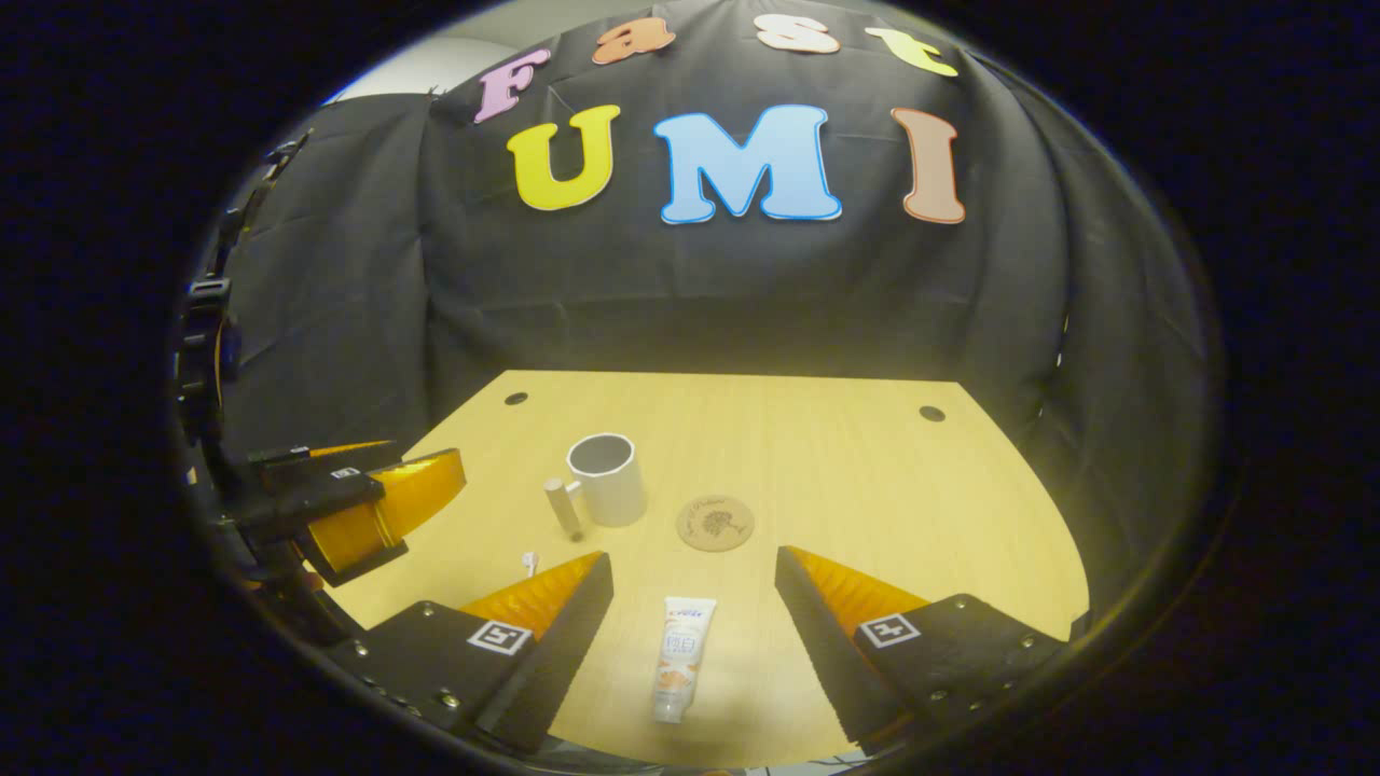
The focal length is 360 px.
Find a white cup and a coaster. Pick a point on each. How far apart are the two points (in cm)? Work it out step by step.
White cup: pixel (601, 459), depth ≈ 37.5 cm
Coaster: pixel (716, 521), depth ≈ 35.0 cm
Offset in the image plane ≈ 14.0 cm
Depth offset = 37.5 - 35.0 = 2.5 cm
Total distance = √(offset in the image plane² + depth offset²) = √(14.0² + 2.5²) = 14.2 cm
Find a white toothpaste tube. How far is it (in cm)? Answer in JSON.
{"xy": [687, 610], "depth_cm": 25.6}
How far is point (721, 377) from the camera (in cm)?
68.1
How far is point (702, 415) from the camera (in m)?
0.557
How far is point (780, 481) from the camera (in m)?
0.403
